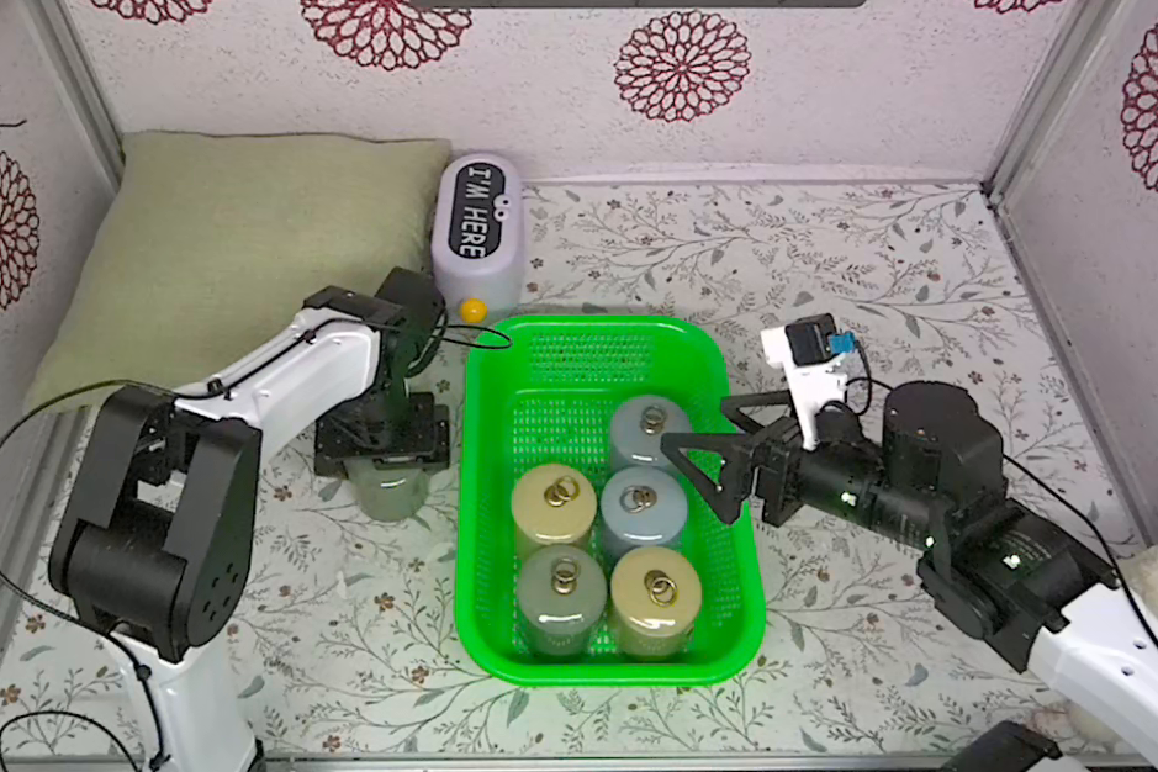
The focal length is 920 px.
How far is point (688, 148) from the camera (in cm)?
125.5
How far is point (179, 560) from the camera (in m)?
0.494
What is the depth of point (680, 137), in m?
1.240
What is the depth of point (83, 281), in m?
1.033
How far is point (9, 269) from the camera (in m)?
1.004
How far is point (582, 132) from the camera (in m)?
1.229
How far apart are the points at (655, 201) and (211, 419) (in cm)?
81.6
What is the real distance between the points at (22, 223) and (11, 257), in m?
0.046
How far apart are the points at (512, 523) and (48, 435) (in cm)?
57.9
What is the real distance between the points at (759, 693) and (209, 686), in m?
0.499
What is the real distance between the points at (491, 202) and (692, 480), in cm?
48.6
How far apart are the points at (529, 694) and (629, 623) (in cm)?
12.6
